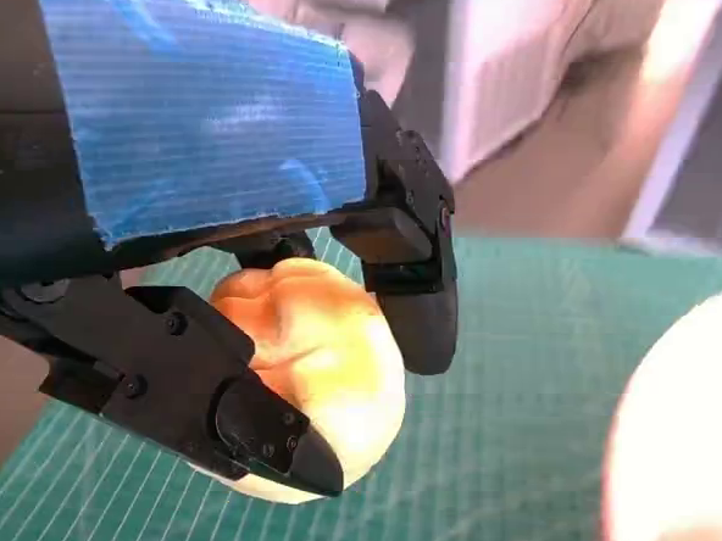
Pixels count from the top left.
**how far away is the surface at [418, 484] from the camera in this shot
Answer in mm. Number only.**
195

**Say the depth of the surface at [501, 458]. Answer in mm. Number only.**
202

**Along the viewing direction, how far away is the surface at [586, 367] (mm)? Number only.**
236

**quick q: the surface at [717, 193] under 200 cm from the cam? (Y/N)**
Y

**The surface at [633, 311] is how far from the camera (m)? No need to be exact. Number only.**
0.26

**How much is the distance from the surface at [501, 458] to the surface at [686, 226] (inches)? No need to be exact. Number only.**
54

